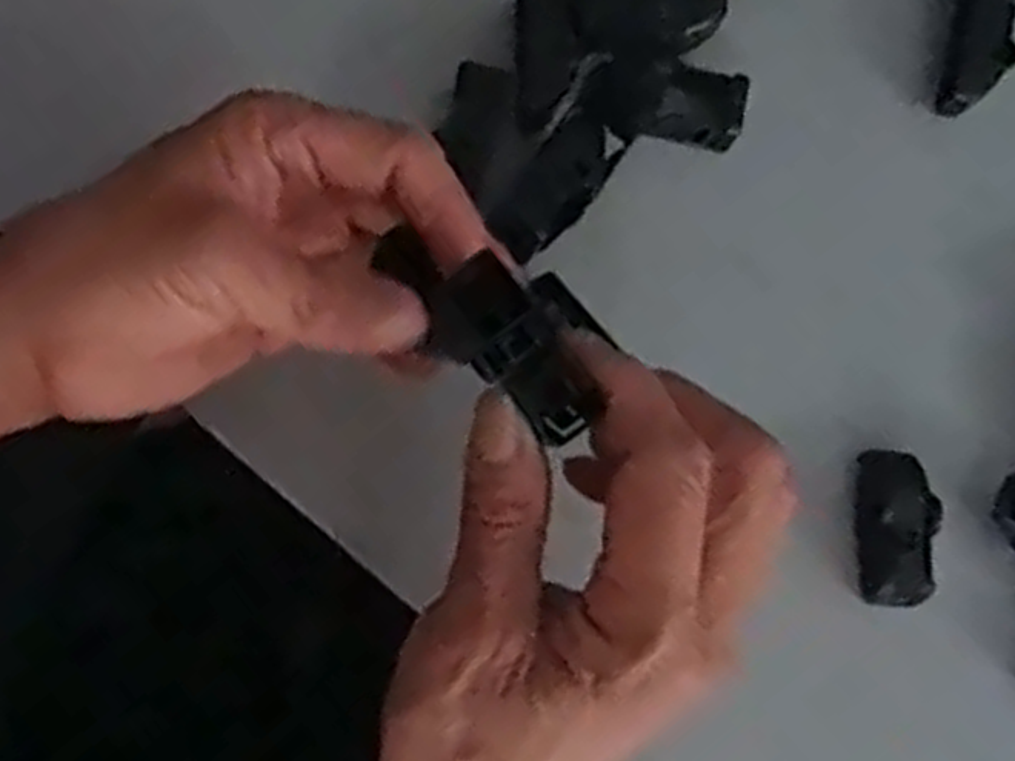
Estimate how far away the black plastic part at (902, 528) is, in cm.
37.2
